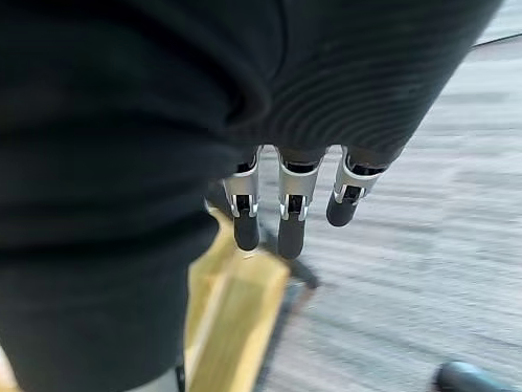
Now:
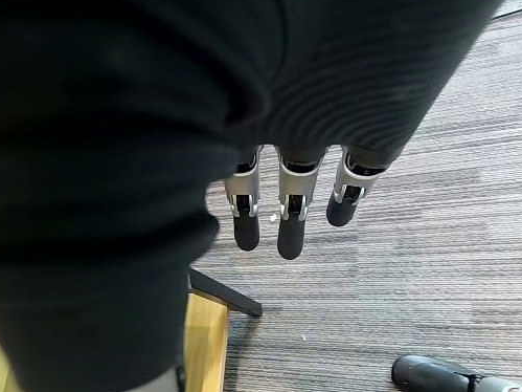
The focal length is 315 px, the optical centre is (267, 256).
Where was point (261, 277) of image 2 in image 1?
[326, 251]
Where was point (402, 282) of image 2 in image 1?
[474, 287]
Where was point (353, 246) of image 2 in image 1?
[429, 239]
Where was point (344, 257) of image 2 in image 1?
[417, 249]
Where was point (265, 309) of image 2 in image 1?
[321, 283]
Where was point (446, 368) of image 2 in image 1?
[495, 383]
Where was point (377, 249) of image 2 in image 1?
[455, 247]
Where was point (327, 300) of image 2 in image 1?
[385, 288]
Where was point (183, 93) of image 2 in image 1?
on the gripper
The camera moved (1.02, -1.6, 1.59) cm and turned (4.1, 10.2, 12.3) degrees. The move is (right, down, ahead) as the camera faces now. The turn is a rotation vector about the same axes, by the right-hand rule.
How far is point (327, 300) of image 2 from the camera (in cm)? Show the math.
In image 1: (385, 288)
Lens distortion: small
Corrected for the turn = (385, 288) rotated by (-4.1, -10.2, -12.3) degrees = (332, 290)
Disparity in y = 290 - 300 = -10 px
Pixels from centre = 290 - 256 = 34 px
Depth = (focal length * move down - pixels from centre * move ahead) / disparity = (315 * (-1.6) - 34 * 1.59) / (-10) = (-504 - 54.06) / (-10) = -558.06 / (-10) = 55.8 cm
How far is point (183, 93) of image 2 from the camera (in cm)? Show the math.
In image 1: it moves with the camera, so can't triangulate
Depth ~ 4.3 cm
